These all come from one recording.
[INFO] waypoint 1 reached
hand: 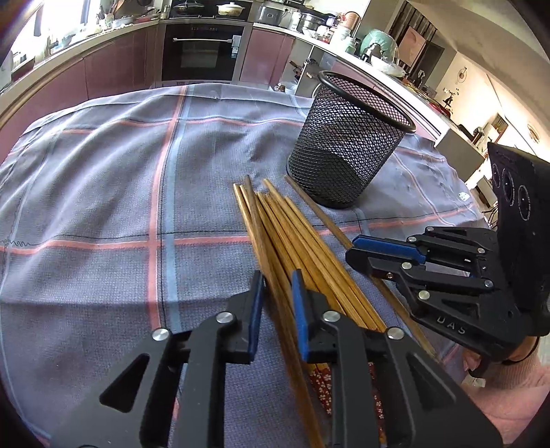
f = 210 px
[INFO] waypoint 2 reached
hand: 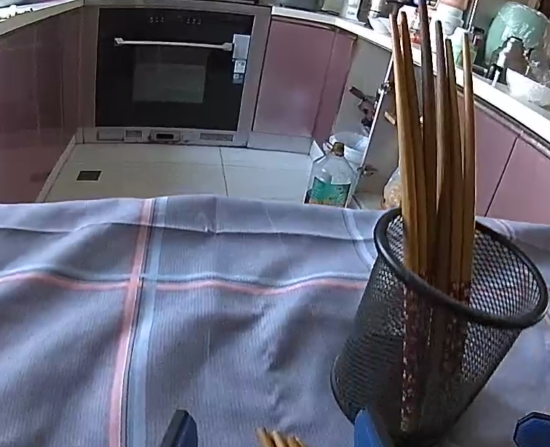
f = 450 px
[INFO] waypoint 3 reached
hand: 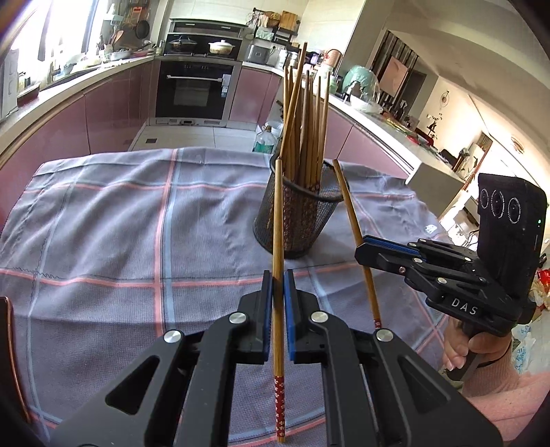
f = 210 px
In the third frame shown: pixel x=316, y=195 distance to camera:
18.5 cm
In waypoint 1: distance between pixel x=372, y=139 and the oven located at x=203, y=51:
223.0 cm
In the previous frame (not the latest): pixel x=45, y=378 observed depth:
19.9 cm
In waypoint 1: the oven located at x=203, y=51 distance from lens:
146.9 cm
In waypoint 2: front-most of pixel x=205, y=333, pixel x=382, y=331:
Pixel x=382, y=331
